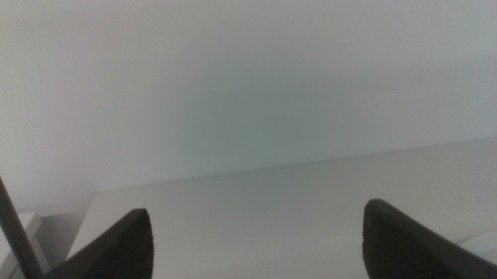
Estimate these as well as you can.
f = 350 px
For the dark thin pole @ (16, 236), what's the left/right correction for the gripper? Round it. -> With respect to the gripper tips, the lateral displacement of the dark thin pole @ (16, 236) is 28 cm to the left.
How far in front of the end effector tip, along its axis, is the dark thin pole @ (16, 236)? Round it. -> Measured along the approach axis, the fingertips are short of the dark thin pole @ (16, 236) by 25 cm.
